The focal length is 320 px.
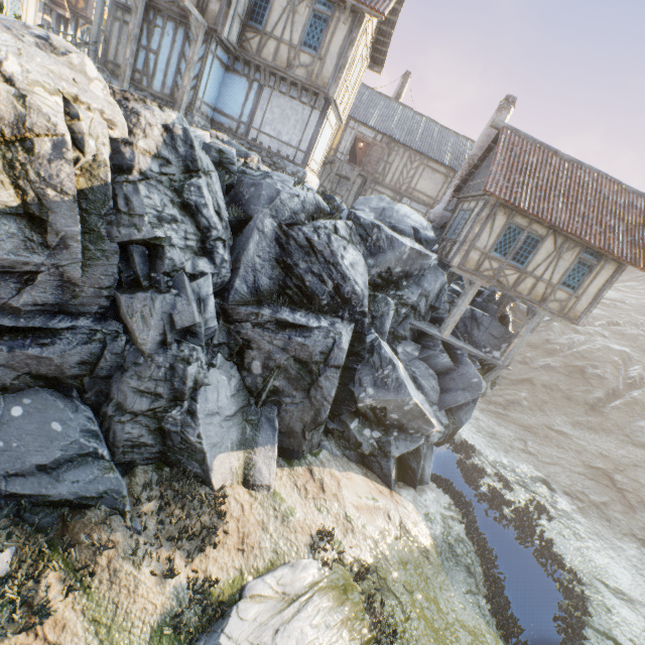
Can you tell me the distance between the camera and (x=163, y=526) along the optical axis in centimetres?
696

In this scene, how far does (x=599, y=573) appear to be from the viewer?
48.8 ft

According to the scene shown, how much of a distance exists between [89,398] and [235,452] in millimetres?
3749

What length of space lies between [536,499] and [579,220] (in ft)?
50.0

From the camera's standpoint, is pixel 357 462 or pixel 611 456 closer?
pixel 357 462

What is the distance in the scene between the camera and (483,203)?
13305 mm

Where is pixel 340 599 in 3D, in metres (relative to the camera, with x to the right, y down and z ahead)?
(0.42, 6.61, 7.71)

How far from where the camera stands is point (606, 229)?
13.1 meters

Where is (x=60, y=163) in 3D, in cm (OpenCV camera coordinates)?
(-448, -272, 552)

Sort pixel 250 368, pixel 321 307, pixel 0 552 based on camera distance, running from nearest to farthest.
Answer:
pixel 0 552 → pixel 250 368 → pixel 321 307

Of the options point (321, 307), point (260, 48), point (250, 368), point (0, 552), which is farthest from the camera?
point (260, 48)

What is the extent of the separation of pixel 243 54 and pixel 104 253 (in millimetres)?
12295

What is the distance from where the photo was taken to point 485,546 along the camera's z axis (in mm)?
13648

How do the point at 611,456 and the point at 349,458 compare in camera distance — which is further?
the point at 611,456

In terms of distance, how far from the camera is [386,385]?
39.3ft

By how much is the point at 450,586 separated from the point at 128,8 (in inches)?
1054

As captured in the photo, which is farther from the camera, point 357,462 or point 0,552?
point 357,462

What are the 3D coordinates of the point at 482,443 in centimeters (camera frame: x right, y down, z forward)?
(1100, 836, 2220)

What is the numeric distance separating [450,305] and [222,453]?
13686 mm

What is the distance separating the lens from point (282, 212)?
31.9 feet

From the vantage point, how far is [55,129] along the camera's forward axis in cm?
530

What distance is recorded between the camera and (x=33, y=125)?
203 inches

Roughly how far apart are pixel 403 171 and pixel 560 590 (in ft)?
81.1
